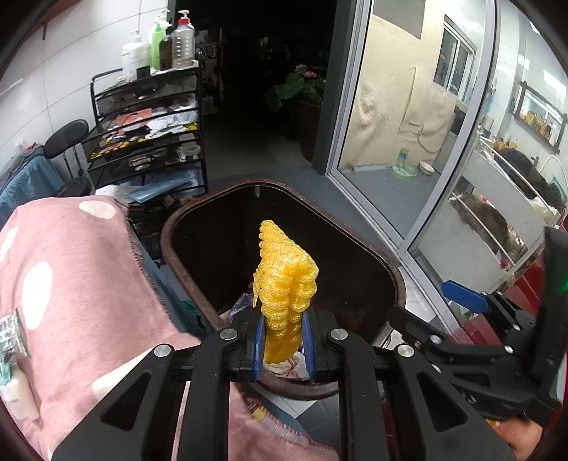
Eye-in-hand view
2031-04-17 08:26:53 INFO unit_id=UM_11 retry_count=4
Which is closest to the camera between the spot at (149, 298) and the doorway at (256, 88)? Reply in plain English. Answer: Of the spot at (149, 298) and the doorway at (256, 88), the camera is closer to the spot at (149, 298).
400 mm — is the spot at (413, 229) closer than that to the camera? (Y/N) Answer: N
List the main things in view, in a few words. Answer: Gripper, yellow item, dark bin, pink cloth, black rack, bottles, stool, glass door, plant
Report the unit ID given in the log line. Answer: The unit ID is UM_11.
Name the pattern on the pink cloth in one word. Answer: Dots
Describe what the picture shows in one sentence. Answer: A gripper holds a crumpled yellow item above a dark open bin, beside a pink-covered surface and a black shelf rack in a tiled room with a sliding glass door.
